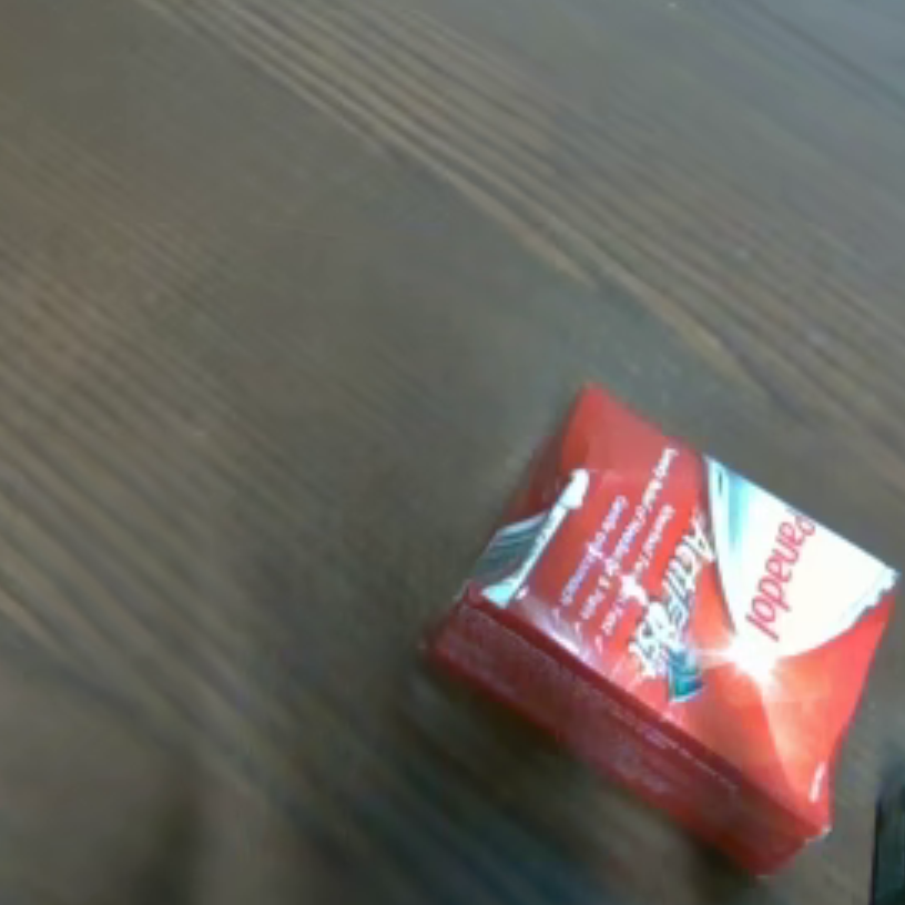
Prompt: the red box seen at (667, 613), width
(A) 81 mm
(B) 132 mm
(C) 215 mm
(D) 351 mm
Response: A

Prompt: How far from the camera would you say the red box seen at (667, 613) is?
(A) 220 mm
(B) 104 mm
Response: A

